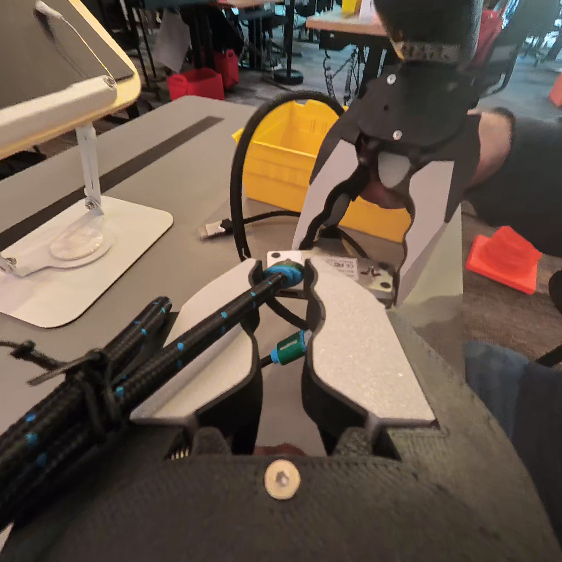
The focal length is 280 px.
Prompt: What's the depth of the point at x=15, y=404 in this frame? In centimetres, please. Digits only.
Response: 25.1

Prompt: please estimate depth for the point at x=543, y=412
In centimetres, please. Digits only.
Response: 26.6

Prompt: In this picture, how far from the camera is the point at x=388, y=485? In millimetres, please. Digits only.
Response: 47

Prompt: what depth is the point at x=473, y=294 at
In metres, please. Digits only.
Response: 1.277

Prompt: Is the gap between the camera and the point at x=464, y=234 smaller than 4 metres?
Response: Yes.

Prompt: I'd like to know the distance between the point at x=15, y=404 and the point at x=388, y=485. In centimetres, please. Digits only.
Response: 33.5

